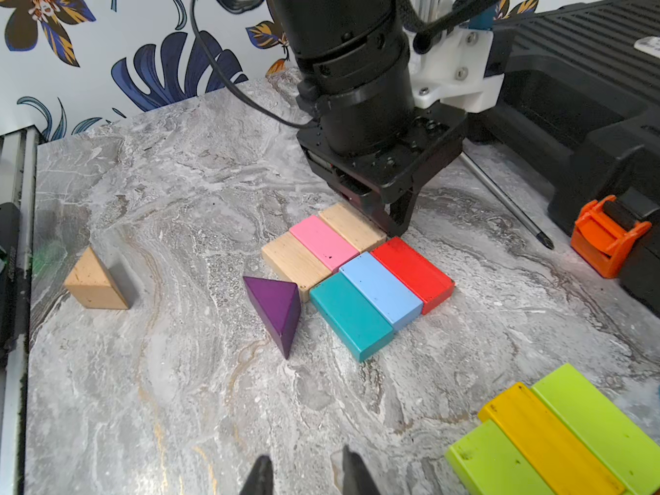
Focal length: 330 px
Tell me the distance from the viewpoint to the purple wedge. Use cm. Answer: 21.6 cm from the camera.
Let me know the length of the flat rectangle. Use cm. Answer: 6.2 cm end to end.
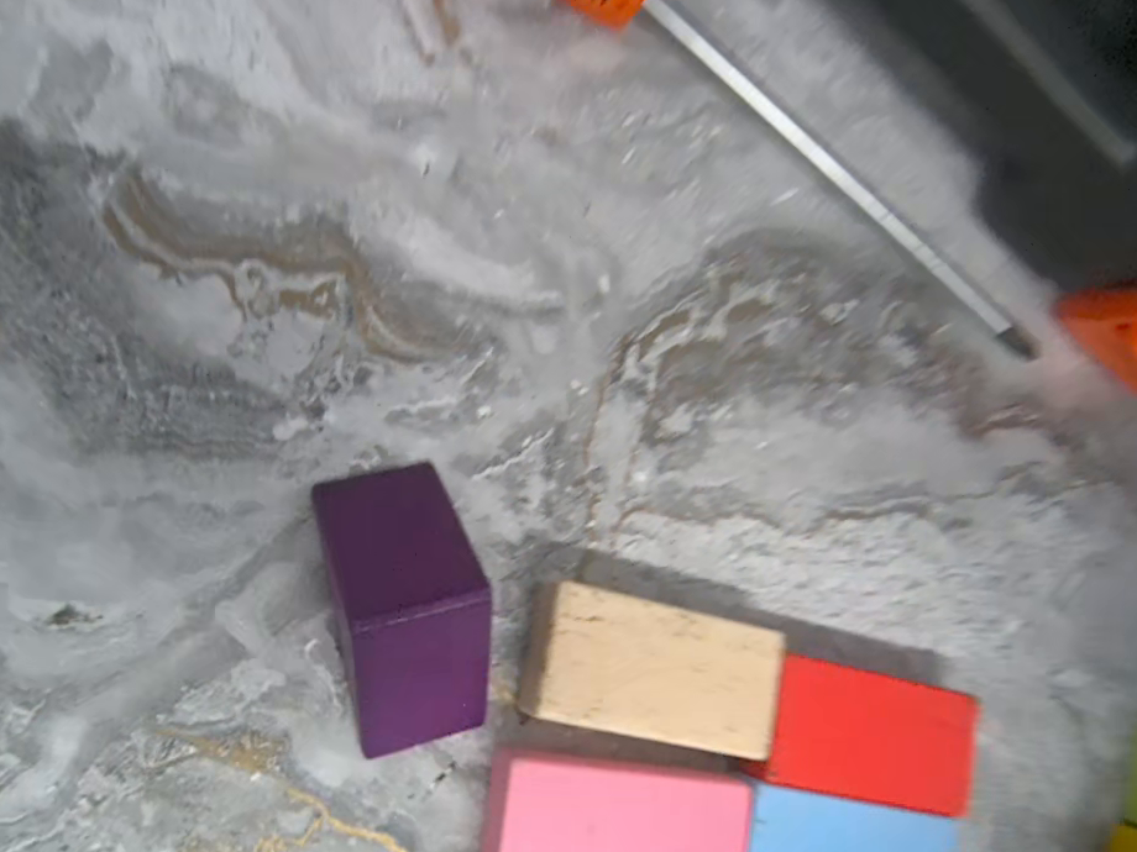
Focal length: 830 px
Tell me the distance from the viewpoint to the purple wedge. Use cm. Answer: 15.8 cm from the camera.
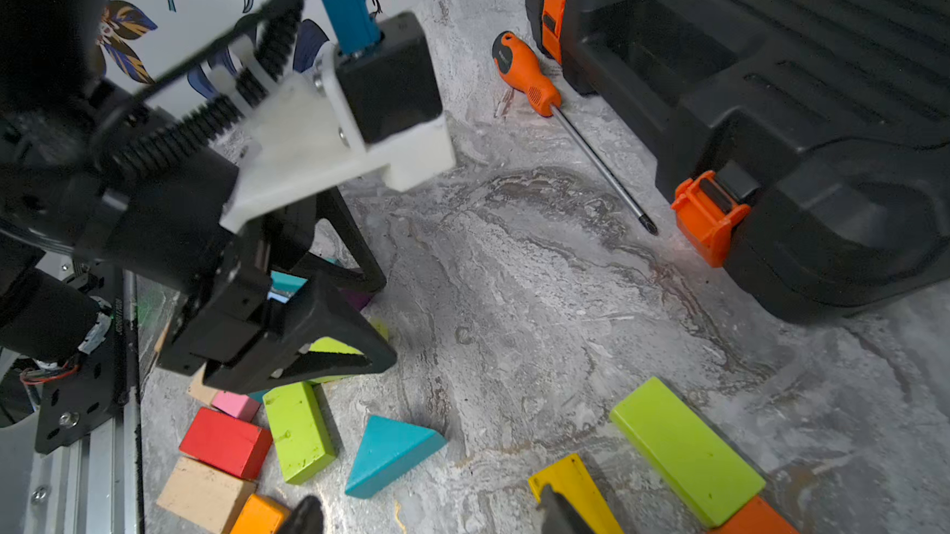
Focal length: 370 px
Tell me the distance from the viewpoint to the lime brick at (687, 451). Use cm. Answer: 17.6 cm from the camera.
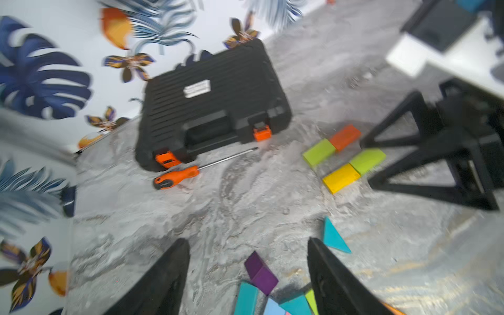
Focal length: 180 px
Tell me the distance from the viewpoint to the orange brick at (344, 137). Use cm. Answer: 37.0 cm from the camera.
